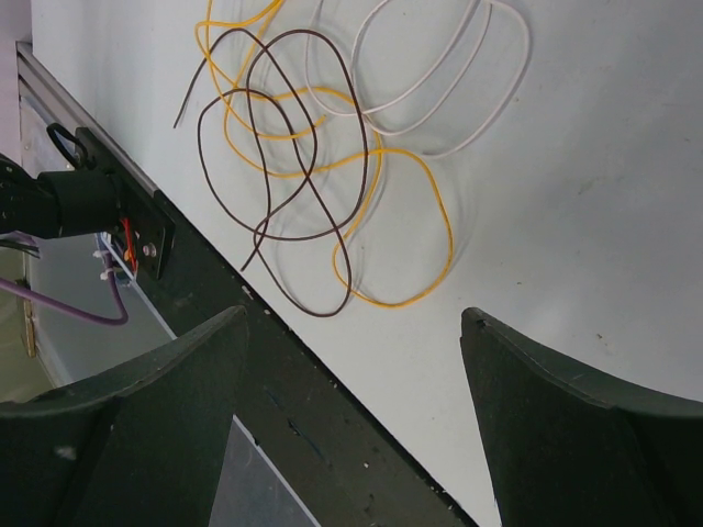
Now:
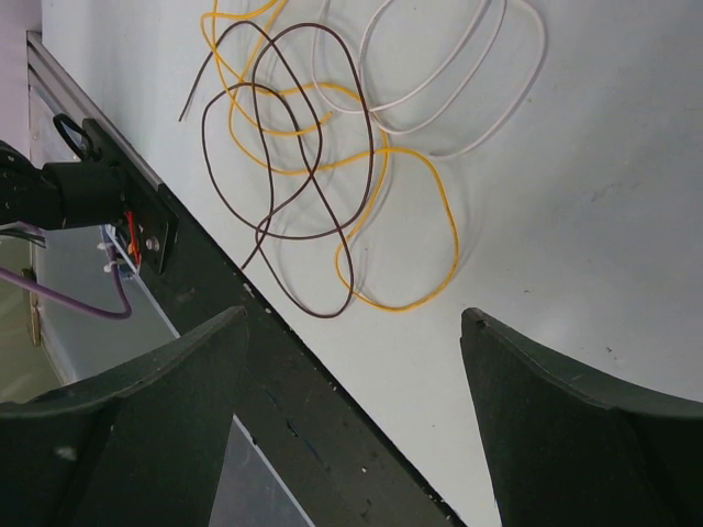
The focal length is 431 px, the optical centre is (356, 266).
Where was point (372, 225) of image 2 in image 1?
[368, 224]
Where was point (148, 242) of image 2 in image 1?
[145, 248]
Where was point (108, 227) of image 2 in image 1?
[103, 235]
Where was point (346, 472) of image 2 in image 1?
[349, 468]
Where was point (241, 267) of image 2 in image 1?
[239, 270]
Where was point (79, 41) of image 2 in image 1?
[71, 50]
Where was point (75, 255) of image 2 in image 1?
[70, 263]
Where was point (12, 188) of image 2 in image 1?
[9, 197]
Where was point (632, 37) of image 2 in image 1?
[611, 38]
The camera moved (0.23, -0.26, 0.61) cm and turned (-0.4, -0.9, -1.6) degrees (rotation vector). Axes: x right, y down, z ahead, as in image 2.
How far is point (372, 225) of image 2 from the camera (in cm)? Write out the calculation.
Same point in image 1: (368, 224)
Lens distortion: small
Corrected for the turn = (368, 224) rotated by (0.4, 0.9, 1.6) degrees = (376, 221)
Parallax in x = 376 − 372 = 4 px, too small to triangulate
Estimated depth ≈ 24.3 cm
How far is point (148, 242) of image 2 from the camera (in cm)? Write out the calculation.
Same point in image 1: (145, 248)
Lens distortion: small
Corrected for the turn = (145, 248) rotated by (0.4, 0.9, 1.6) degrees = (154, 239)
Parallax in x = 154 − 148 = 6 px, too small to triangulate
Estimated depth ≈ 40.4 cm
